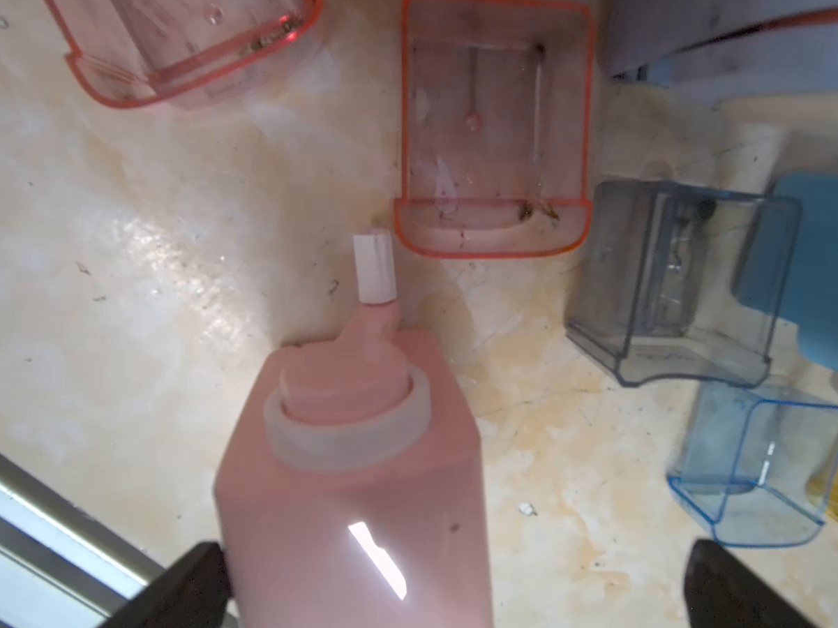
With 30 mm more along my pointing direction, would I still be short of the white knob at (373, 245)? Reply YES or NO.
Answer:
YES.
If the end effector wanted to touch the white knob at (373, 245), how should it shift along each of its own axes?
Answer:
Left 2.3 cm; up 3.9 cm; forward 6.9 cm.
